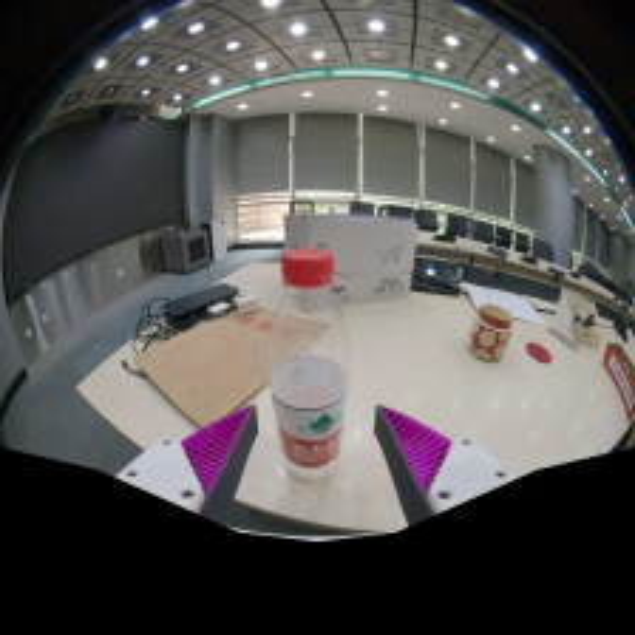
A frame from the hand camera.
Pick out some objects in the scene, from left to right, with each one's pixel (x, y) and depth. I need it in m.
- black electronic device: [185, 310]; 0.527 m
- white power adapter: [216, 310]; 0.556 m
- white power adapter: [242, 304]; 0.563 m
- red round lid: [301, 267]; 0.142 m
- clear plastic water bottle: [307, 333]; 0.154 m
- black office chair: [358, 208]; 4.422 m
- white cardboard box: [372, 256]; 0.584 m
- black office chair: [423, 219]; 4.604 m
- black office chair: [457, 225]; 4.289 m
- black office chair: [483, 231]; 4.244 m
- red patterned cup: [491, 327]; 0.381 m
- black office chair: [503, 236]; 4.286 m
- white paper sheet: [514, 304]; 0.651 m

